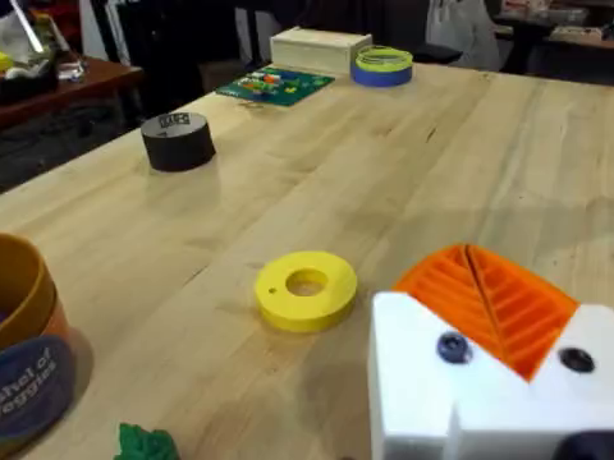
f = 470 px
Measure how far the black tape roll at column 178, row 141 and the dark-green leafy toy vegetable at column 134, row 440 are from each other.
Approx. 0.411 m
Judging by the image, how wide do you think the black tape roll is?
Approx. 0.080 m
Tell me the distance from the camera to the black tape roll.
Approx. 0.595 m
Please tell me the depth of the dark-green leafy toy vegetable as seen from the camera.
Approx. 0.277 m
